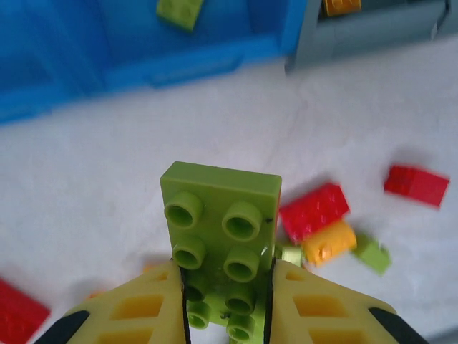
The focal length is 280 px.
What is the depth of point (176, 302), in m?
0.065
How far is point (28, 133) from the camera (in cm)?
24.3
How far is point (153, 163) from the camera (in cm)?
25.9
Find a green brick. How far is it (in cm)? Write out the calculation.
Pixel: (369, 252)
Opposite edges: (357, 242), (388, 265)
Size in the image = sqrt((388 - 357)**2 + (265 - 242)**2) = 39 px
Actual size ~ 3.5 cm
Depth = focal length * actual size / size in the image = 280 * 3.5 / 39 = 25.1 cm
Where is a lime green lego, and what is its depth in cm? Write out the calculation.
Pixel: (220, 211)
Opposite edges: (172, 247), (271, 260)
Size in the image = sqrt((271 - 172)**2 + (260 - 247)**2) = 100 px
Actual size ~ 2.8 cm
Depth = focal length * actual size / size in the image = 280 * 2.8 / 100 = 7.8 cm
